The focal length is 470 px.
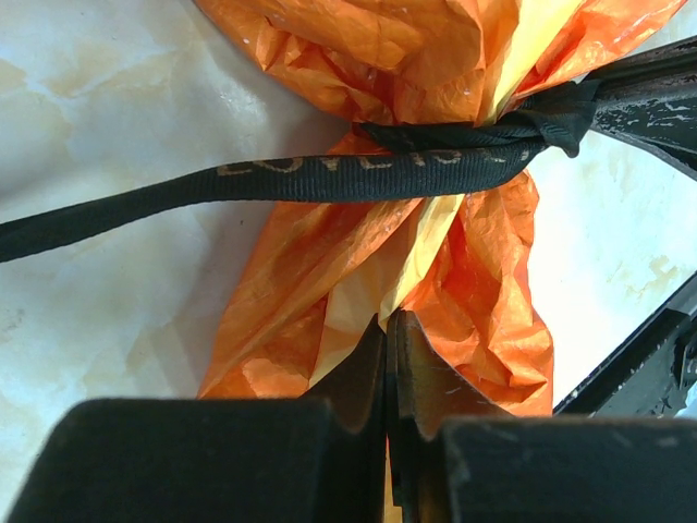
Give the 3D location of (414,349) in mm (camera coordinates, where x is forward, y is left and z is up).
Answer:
(108, -15, -20)

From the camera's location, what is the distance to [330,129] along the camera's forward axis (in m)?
0.145

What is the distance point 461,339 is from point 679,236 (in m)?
0.261

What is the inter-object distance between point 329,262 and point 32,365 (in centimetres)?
7.7

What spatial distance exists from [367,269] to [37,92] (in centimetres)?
8.3

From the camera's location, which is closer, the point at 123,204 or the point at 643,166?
the point at 123,204

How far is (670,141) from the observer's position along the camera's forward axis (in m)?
0.136

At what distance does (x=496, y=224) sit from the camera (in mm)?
139

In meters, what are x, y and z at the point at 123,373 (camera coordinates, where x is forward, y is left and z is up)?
(0.135, 0.061, -0.031)

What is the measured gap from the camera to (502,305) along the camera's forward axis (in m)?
0.144

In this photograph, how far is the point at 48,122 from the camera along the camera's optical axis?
109mm

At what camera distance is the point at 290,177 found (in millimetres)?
88

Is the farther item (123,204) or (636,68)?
(636,68)

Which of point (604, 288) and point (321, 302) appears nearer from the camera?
point (321, 302)

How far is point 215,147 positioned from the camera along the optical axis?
12.9 centimetres

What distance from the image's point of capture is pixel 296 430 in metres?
0.033

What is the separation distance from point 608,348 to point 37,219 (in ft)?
1.051
